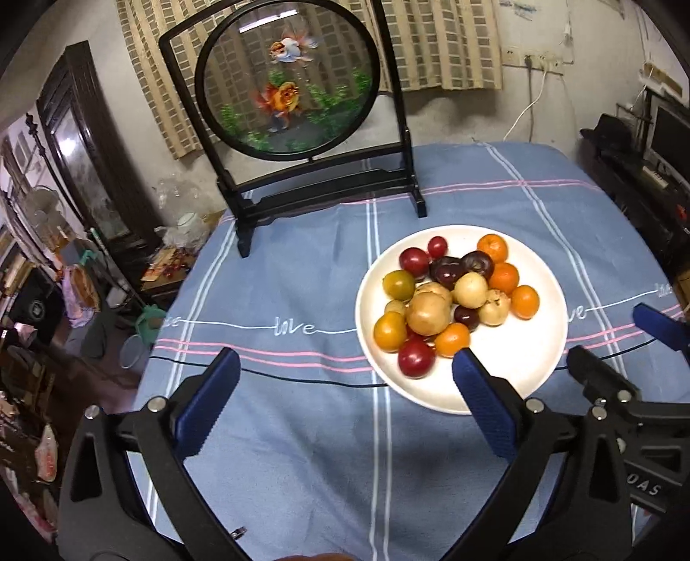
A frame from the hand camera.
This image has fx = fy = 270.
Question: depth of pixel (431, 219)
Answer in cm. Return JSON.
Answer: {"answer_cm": 43}

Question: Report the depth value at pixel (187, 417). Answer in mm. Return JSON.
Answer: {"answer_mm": 63}

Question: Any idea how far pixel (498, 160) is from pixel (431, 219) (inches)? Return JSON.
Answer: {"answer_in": 10}

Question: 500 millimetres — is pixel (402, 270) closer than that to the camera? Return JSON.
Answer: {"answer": true}

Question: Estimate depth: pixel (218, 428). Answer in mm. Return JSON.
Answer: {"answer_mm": 261}

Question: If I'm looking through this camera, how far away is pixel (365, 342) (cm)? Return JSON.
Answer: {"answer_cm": 27}

